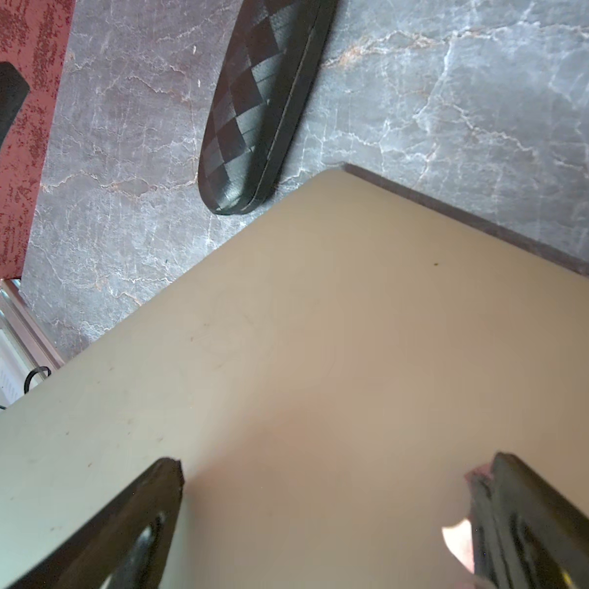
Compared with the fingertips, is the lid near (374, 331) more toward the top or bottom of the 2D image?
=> Top
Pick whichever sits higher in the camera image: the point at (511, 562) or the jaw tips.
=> The jaw tips
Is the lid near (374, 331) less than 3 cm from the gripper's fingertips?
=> No
